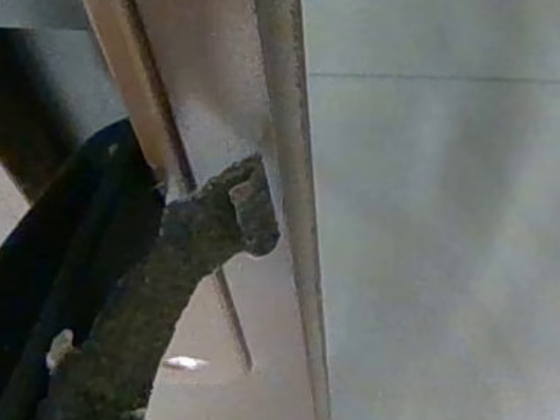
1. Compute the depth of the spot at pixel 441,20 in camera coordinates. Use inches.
53.5 inches.
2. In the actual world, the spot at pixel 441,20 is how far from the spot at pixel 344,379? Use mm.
About 539 millimetres.
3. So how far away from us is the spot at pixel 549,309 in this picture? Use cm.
The depth is 121.1 centimetres.
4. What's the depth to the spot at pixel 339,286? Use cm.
124.1 centimetres or so.
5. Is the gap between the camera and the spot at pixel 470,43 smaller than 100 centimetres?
no
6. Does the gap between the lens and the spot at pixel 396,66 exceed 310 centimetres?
no
